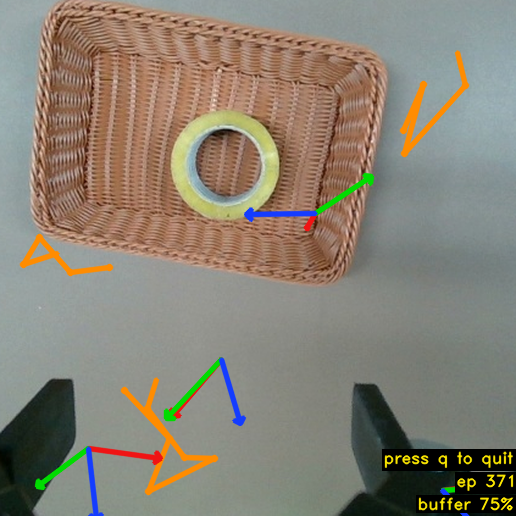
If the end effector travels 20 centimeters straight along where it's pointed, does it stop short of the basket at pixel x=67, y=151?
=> yep
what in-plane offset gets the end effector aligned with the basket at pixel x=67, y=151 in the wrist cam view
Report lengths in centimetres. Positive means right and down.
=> (-18.5, -11.8)
